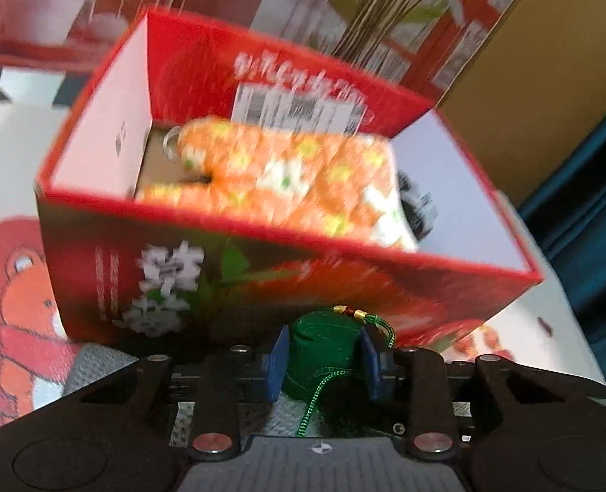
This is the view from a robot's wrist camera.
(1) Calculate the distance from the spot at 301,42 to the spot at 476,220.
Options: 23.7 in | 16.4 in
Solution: 16.4 in
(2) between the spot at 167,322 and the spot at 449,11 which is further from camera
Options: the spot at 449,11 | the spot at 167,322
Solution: the spot at 449,11
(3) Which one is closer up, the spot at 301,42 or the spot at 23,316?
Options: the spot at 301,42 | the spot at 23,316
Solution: the spot at 23,316
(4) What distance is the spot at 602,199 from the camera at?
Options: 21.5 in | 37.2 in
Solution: 21.5 in
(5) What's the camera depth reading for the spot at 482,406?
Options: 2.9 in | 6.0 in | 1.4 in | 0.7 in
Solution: 2.9 in
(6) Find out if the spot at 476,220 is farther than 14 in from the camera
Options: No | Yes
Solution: No
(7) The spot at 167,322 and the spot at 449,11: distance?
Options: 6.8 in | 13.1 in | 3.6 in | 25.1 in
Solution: 25.1 in
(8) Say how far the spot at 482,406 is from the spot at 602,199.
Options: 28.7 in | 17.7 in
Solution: 28.7 in
